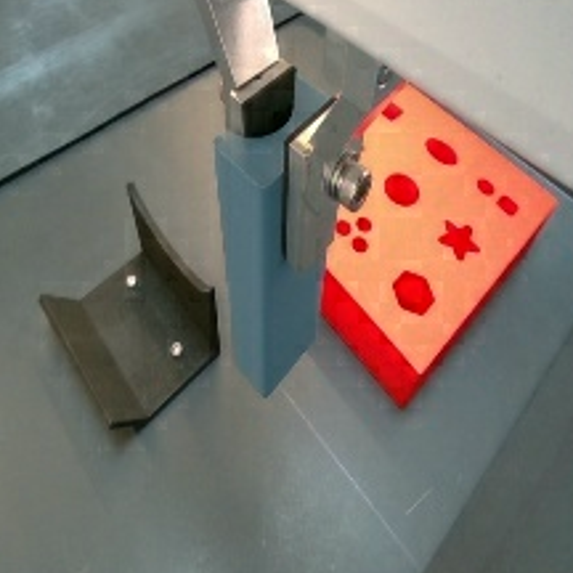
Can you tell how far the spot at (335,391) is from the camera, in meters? 0.368 meters
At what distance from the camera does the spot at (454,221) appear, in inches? 15.8 inches
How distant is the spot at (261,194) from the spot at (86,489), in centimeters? 27.5 centimeters
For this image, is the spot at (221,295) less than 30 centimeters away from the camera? no
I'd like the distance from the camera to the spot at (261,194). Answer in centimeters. 13.1 centimeters
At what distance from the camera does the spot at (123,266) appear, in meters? 0.404 meters
